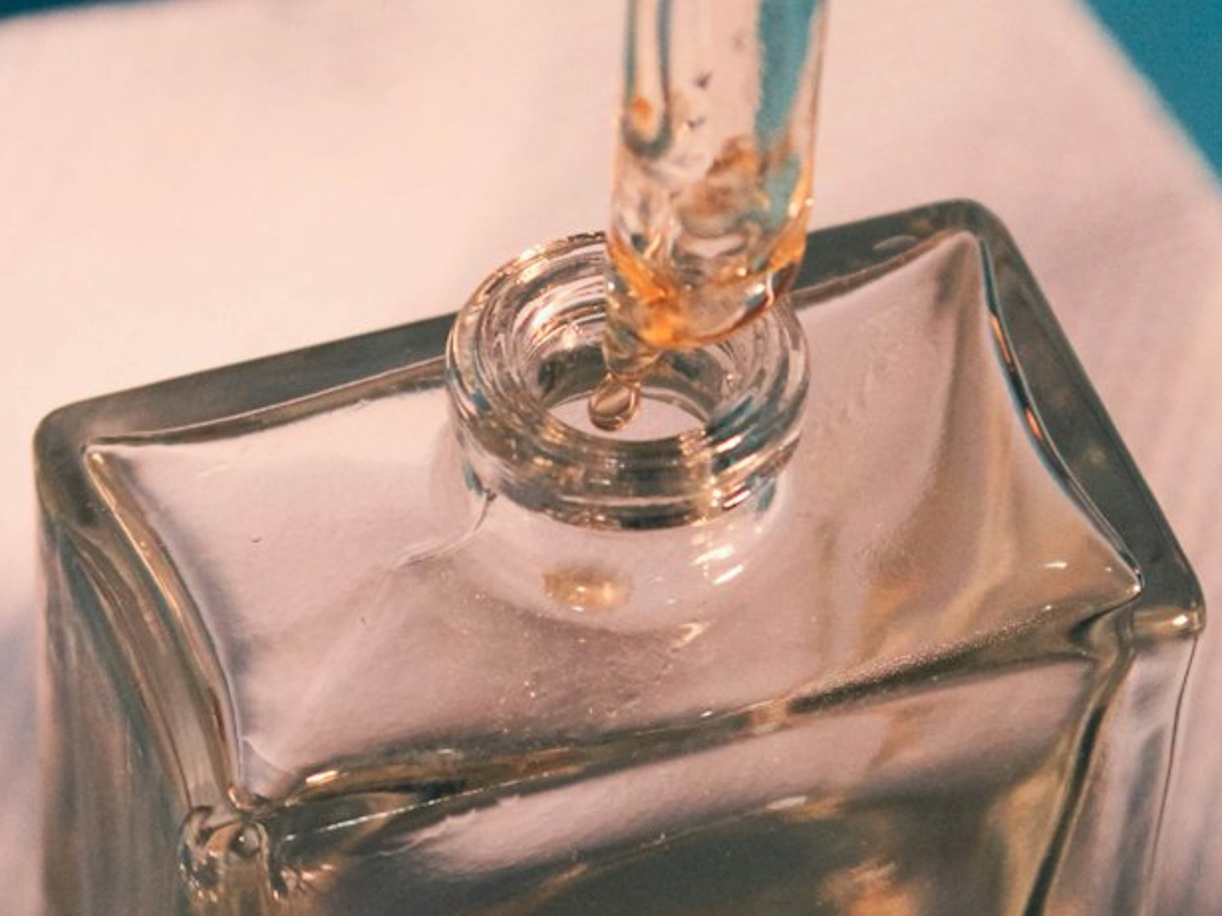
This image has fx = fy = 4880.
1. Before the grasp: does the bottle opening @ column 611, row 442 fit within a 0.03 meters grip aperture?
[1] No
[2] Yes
2
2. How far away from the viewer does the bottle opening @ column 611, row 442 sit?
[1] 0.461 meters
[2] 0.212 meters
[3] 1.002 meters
2
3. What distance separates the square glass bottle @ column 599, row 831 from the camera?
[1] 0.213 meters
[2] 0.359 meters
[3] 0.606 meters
1
